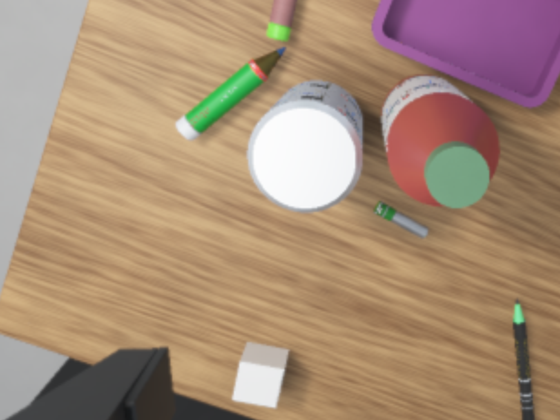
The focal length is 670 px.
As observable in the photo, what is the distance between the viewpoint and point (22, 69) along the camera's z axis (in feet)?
4.504

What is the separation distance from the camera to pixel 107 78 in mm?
512

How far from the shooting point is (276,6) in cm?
46.8

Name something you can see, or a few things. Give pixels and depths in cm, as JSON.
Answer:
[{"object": "tray", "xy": [479, 15], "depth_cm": 46.2}, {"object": "bottle", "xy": [432, 131], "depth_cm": 33.5}, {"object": "battery", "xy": [401, 219], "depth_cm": 50.5}, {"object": "cube", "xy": [260, 375], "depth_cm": 52.9}, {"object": "can", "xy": [308, 147], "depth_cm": 38.4}, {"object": "marker", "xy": [227, 95], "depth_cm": 48.6}]

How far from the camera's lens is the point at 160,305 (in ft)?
1.835
